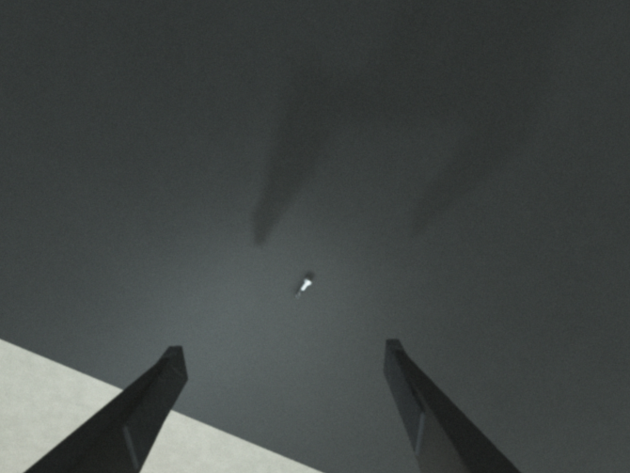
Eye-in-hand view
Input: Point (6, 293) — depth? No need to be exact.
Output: 0.15 m from the camera.
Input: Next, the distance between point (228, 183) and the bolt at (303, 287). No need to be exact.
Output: Around 0.08 m, point to point.
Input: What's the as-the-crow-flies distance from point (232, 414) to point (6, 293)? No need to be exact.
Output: That's roughly 0.18 m.
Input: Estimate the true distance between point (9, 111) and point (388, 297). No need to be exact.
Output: Close to 0.25 m.
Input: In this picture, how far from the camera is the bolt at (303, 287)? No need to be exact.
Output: Estimated at 0.16 m.
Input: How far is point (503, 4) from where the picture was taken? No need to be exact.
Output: It's 0.13 m away.
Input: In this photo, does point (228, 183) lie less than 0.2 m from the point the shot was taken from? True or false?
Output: true
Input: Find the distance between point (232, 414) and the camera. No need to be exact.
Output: The depth is 0.20 m.
